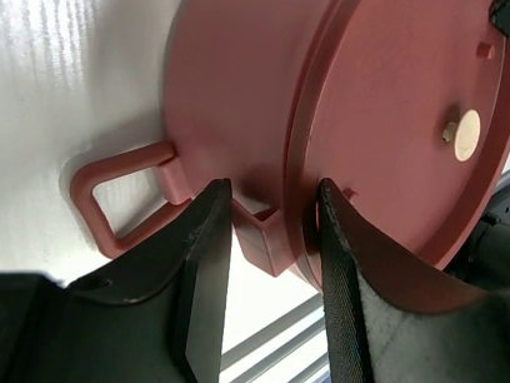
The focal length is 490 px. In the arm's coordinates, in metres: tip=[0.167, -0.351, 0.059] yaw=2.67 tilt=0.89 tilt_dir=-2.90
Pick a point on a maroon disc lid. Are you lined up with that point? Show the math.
Maroon disc lid: at (409, 103)
Going straight down, the gripper lands at: (181, 147)
Offset right in the image ≈ 0.058 m
Offset up in the image ≈ 0.019 m
Image right, in the arm's axes = (cos(yaw), sin(yaw)) = (cos(2.67), sin(2.67)) = (-0.891, 0.454)
Image up, in the arm's axes = (-sin(yaw), cos(yaw)) = (-0.454, -0.891)
Move = offset right · image right + offset up · image up = 0.058 · (-0.891, 0.454) + 0.019 · (-0.454, -0.891) = (-0.060, 0.009) m
Target = tip + move = (0.167, -0.351) + (-0.060, 0.009) = (0.107, -0.342) m
Distance to move = √((-0.060)² + 0.009²) = 0.061 m
Lined up (within 0.02 m)? 0.061 ≥ 0.02, so no
